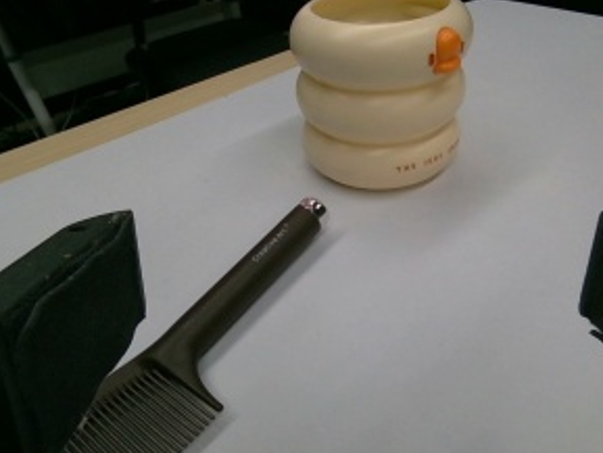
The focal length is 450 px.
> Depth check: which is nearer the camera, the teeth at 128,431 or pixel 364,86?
the teeth at 128,431
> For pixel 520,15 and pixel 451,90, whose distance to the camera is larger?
pixel 520,15
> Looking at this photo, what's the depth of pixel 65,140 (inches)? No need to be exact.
about 17 inches
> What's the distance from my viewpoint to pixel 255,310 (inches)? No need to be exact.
about 9 inches
